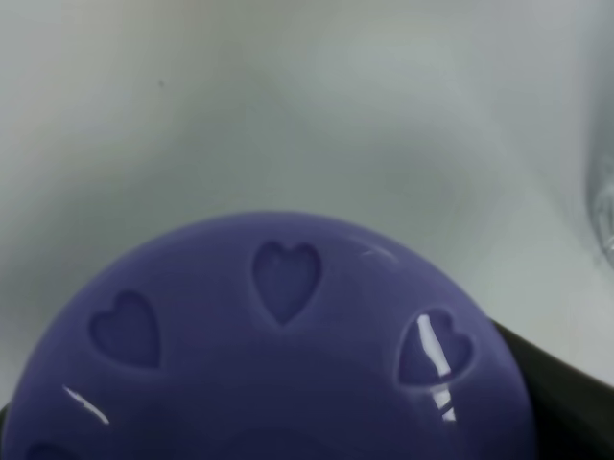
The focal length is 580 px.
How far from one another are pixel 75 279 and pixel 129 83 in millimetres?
70

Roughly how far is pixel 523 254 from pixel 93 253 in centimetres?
15.4

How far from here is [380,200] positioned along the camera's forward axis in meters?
0.21

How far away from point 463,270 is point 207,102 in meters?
0.11

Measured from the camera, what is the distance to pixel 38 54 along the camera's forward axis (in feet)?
0.66

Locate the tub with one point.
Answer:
[277,365]

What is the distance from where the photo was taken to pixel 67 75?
20.1 centimetres

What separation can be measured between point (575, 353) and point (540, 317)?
18 millimetres

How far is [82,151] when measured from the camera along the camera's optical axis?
0.20 meters

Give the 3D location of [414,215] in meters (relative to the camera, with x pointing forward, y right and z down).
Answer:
(0.215, 0.039, -0.006)

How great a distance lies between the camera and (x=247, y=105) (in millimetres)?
214

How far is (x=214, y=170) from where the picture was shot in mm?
204

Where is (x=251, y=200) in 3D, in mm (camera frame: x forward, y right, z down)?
(204, -20, -11)

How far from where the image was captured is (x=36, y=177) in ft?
0.63

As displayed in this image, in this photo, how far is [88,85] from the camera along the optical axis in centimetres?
20.2
